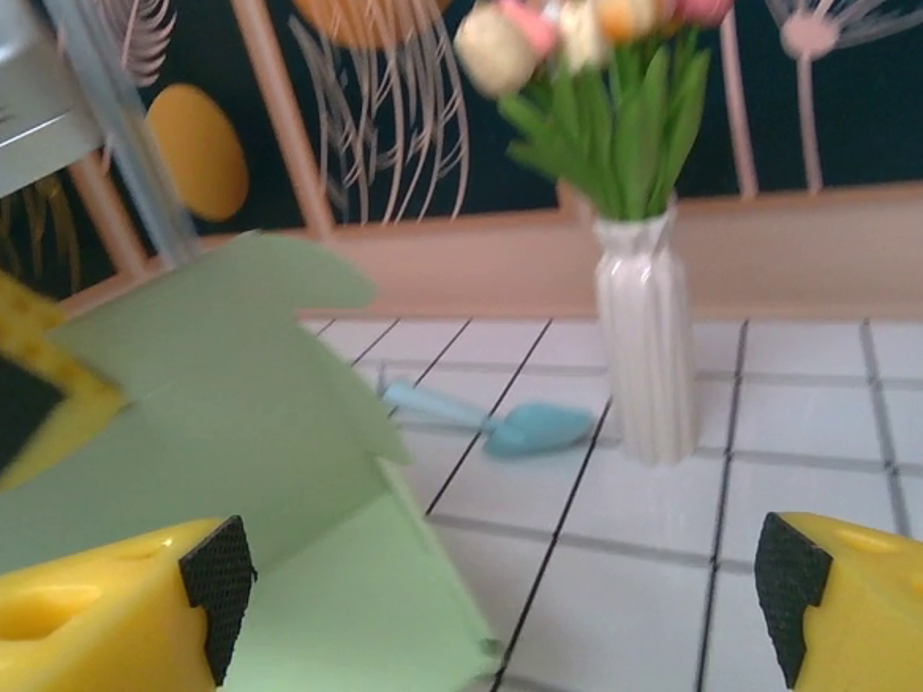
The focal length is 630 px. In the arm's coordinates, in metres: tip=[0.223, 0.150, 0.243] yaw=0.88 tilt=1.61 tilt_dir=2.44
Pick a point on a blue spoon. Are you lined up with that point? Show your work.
Blue spoon: at (506, 424)
Where the gripper would land, going straight down: below the image
Gap right in the image ≈ -0.037 m
Gap up in the image ≈ 0.368 m
Image right, in the arm's axes = (cos(yaw), sin(yaw)) = (cos(0.88), sin(0.88)) = (0.637, 0.771)
Image up, in the arm's axes = (-sin(yaw), cos(yaw)) = (-0.771, 0.637)
Move = gap right × image right + gap up × image up = -0.037 × (0.637, 0.771) + 0.368 × (-0.771, 0.637) = (-0.307, 0.206) m
Goal = tip + move = (0.223, 0.150) + (-0.307, 0.206) = (-0.084, 0.356) m
Distance to move = √((-0.307)² + 0.206²) = 0.370 m
Lined up (within 0.02 m)? 0.370 ≥ 0.02, so no
